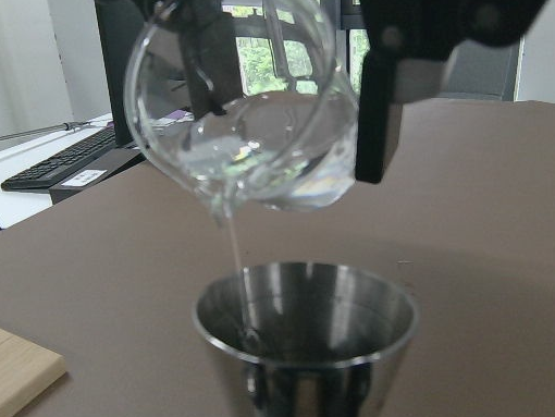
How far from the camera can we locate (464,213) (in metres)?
0.639

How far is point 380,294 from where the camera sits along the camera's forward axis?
12.1 centimetres

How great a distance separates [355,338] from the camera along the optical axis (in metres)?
0.126

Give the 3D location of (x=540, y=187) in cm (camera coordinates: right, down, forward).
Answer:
(35.4, -2.8, 69.6)

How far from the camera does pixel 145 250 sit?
0.601m

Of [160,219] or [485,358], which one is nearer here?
[485,358]

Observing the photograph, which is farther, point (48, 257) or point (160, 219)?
point (160, 219)

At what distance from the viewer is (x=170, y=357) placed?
42.8cm

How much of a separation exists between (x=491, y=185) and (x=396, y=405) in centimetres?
43.9

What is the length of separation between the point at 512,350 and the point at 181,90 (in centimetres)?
39.2

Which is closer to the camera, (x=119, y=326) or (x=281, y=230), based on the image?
(x=119, y=326)

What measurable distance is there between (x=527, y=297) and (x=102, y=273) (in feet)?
1.415

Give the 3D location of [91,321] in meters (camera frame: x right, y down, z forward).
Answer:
(-0.177, 0.108, 0.479)

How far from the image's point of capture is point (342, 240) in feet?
1.955

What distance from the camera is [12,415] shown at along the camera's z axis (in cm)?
37.6

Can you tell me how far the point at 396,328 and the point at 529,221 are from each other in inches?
22.26

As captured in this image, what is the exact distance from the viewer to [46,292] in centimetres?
53.1
